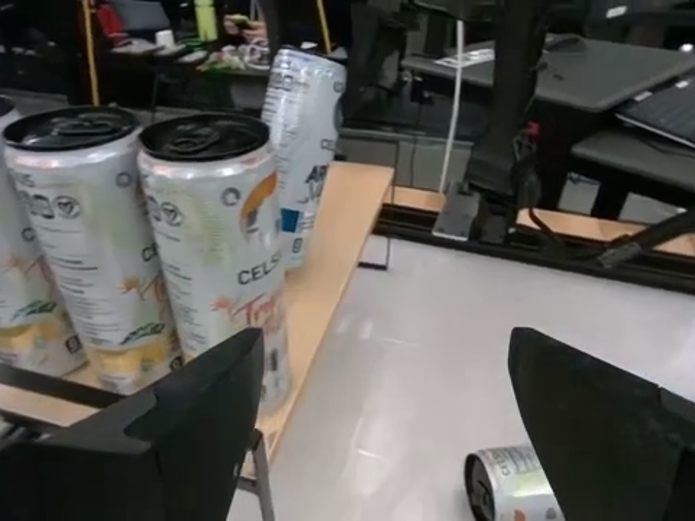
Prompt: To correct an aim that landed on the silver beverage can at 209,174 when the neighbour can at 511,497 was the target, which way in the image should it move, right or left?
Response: Right.

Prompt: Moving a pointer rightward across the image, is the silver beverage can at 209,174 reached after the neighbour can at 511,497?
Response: No.

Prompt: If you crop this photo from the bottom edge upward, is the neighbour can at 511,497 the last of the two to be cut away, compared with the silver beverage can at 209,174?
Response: No.

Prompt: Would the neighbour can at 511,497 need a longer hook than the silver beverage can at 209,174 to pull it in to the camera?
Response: Yes.

